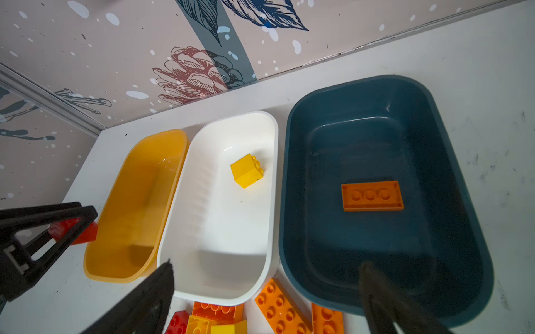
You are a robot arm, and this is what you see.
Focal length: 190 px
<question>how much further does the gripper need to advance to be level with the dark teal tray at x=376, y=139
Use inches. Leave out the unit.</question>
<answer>7.7</answer>
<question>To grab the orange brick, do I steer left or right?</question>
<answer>right</answer>
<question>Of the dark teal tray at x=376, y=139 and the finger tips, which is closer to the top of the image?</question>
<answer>the dark teal tray at x=376, y=139</answer>
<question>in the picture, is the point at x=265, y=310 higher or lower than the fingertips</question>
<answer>lower</answer>
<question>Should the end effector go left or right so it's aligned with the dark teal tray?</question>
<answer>right</answer>
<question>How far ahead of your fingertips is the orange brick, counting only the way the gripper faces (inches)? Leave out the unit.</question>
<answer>5.1</answer>
